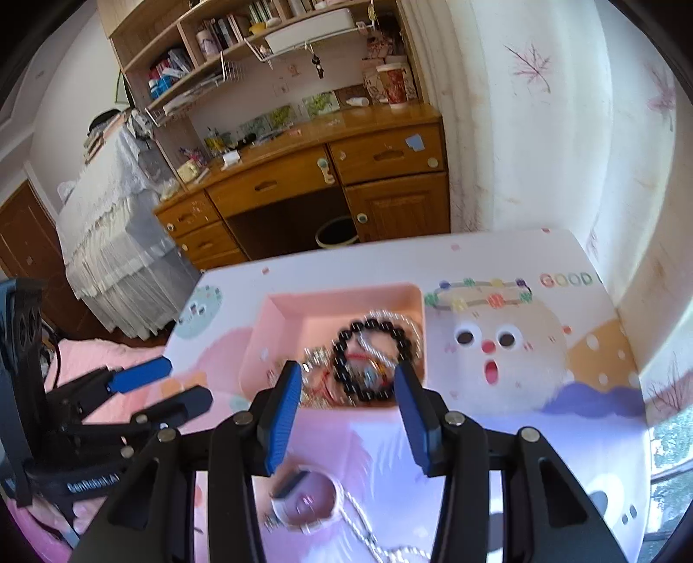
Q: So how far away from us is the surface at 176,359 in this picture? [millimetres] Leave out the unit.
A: 352
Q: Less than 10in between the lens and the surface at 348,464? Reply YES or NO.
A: YES.
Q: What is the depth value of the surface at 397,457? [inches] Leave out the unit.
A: 7.7
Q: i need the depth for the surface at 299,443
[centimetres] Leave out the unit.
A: 22.7
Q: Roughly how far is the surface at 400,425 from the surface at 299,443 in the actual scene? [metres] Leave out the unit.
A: 0.099
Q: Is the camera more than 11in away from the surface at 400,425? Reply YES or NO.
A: NO.
